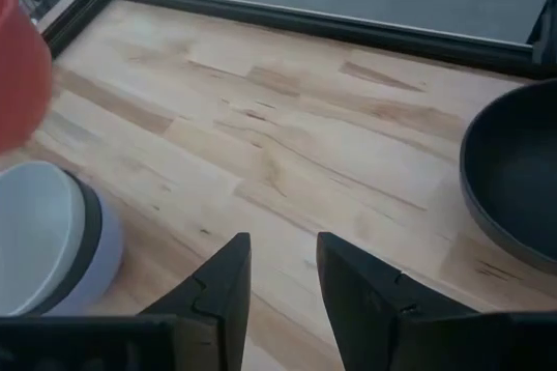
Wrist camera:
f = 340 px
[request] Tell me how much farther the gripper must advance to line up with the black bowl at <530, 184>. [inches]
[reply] 6.5 in
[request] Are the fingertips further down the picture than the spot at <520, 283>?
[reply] No
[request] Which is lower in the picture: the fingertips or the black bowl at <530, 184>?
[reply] The fingertips
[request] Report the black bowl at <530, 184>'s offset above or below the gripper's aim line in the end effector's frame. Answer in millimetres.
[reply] Down by 41 mm
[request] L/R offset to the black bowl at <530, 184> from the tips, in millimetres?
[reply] Right by 221 mm
